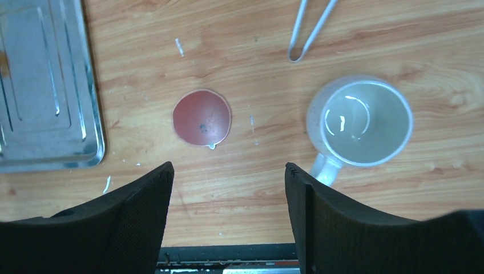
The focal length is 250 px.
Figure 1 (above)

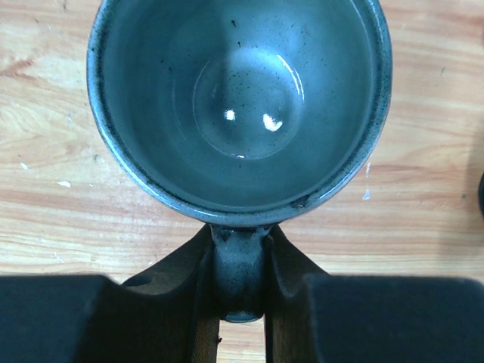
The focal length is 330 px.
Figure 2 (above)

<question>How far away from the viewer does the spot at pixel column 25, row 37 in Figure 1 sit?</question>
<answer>39.6 centimeters</answer>
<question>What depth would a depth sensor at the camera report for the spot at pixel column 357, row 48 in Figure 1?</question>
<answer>29.2 centimeters</answer>
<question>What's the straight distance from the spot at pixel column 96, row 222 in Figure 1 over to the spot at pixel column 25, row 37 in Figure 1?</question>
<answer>48.7 centimeters</answer>
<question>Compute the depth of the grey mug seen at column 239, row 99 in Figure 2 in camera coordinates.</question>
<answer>12.7 centimeters</answer>
